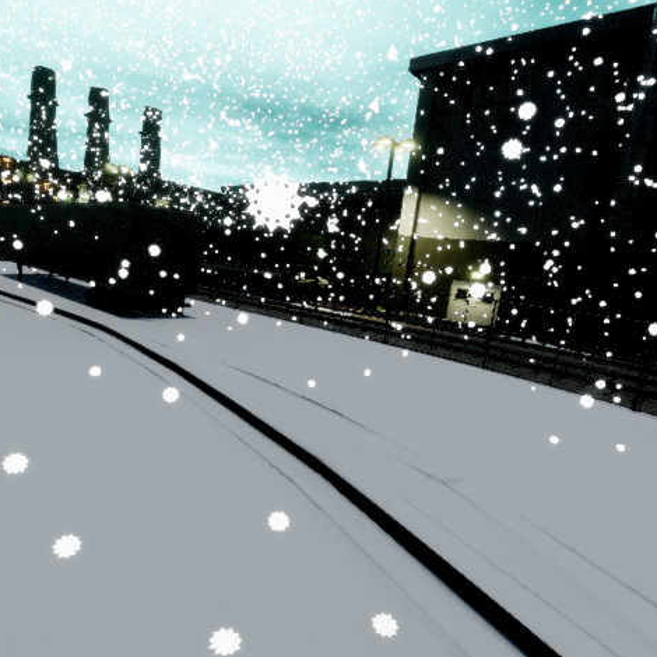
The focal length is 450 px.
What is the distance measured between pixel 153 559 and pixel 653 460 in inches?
293

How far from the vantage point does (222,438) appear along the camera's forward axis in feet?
21.2

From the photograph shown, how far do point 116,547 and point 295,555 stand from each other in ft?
5.26

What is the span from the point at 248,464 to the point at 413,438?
255cm

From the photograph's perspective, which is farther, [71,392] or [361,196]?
[361,196]

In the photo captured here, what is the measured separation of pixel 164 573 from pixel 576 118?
28.4 meters

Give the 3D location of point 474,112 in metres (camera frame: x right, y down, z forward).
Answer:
(8.57, -12.76, 27.71)

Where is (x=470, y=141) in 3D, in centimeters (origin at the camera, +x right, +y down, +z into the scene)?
(841, -1113, 2793)

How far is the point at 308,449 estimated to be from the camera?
5.84 metres

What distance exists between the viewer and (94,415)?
6.62 m

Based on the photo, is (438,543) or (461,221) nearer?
(438,543)

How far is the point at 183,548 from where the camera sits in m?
3.90

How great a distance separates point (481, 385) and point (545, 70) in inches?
857

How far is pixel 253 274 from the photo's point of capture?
91.3 feet

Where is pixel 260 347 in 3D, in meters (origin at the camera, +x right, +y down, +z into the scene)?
(-1.90, 0.54, 12.28)

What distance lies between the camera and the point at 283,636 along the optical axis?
3.14 metres

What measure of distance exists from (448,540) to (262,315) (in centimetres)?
1684

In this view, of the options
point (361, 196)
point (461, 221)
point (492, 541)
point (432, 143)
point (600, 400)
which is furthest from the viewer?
point (361, 196)

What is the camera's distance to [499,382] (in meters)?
12.5

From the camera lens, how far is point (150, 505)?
4.48 metres

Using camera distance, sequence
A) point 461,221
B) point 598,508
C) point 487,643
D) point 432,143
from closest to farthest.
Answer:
point 487,643 → point 598,508 → point 461,221 → point 432,143

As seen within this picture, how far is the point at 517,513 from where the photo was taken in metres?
4.87

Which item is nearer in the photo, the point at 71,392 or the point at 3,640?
the point at 3,640
